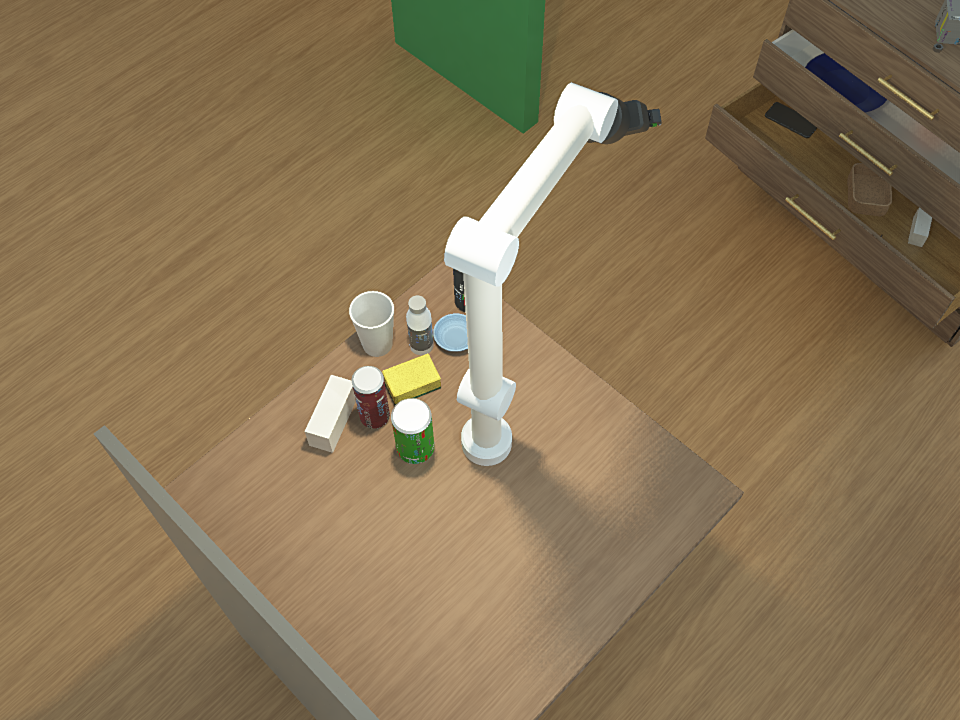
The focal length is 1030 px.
<question>How far off is the bottle at (419, 326) from whoever took this picture in m?</question>
<answer>roughly 1.79 meters</answer>
<question>What's the camera depth reading for the surface at (22, 112) in m?</question>
<answer>roughly 3.32 meters</answer>
<question>What's the distance to the bowl at (451, 332) from the camera position in m?</question>
<answer>roughly 1.89 meters</answer>
<question>i need the depth for the cup at (373, 315)
I need it in m.</question>
<answer>roughly 1.86 meters</answer>
<question>Estimate how far from the lens the can at (371, 397) is. I need it in m.</question>
<answer>roughly 1.70 meters</answer>
